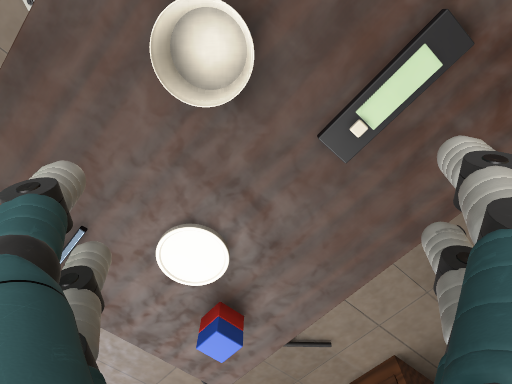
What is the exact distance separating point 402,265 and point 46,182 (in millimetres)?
1682

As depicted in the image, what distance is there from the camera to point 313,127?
1.324ft

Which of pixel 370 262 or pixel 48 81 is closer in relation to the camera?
pixel 48 81

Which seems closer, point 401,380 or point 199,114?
point 199,114

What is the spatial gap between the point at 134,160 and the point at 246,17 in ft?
0.698

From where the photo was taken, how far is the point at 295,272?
0.504 m

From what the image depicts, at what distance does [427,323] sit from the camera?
174.6 cm

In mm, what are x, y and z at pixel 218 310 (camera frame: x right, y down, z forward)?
(-57, 179, 512)

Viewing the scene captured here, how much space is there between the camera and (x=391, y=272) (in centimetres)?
159.2

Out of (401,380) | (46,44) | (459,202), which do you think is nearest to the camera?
(459,202)

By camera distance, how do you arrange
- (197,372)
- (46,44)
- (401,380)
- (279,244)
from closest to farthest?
(46,44) < (279,244) < (197,372) < (401,380)

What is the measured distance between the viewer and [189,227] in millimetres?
457

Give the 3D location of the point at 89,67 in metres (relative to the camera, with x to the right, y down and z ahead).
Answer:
(-0.183, -0.137, 0.372)

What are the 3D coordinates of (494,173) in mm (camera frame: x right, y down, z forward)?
(64, -5, 91)

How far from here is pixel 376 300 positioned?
1.672 meters

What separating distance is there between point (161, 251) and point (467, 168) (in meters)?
0.434

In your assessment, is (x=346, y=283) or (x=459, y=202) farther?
(x=346, y=283)

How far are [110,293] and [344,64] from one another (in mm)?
462

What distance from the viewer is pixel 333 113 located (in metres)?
0.396

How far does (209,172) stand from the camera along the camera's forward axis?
430 mm

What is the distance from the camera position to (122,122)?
40.0 cm

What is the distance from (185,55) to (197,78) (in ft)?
0.086
